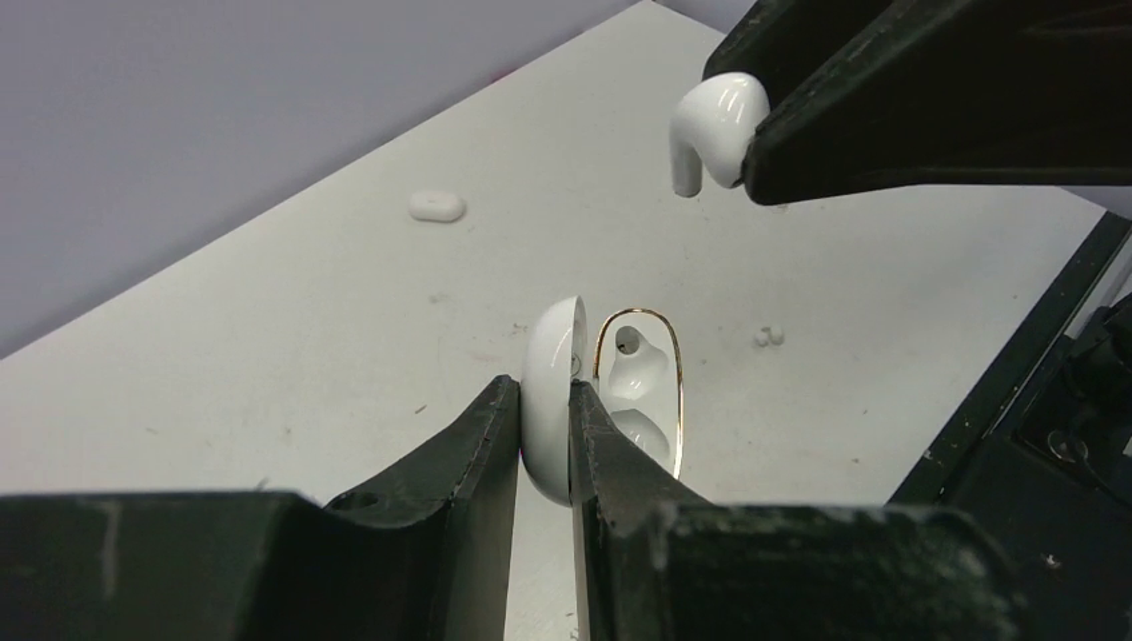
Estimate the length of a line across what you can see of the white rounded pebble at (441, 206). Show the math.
True size: about 6.6 cm
Opposite edges: (409, 206), (465, 206)
Size in pixels = 465 - 409 = 56 px
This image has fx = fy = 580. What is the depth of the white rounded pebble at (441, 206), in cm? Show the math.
Distance from the camera = focal length * true size / size in pixels = 580 * 6.6 / 56 = 68.4 cm
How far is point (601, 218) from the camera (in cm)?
67.4
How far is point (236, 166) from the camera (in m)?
0.652
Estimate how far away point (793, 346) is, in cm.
56.7
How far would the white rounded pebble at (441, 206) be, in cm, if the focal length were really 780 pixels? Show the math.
Distance from the camera = focal length * true size / size in pixels = 780 * 6.6 / 56 = 91.9 cm
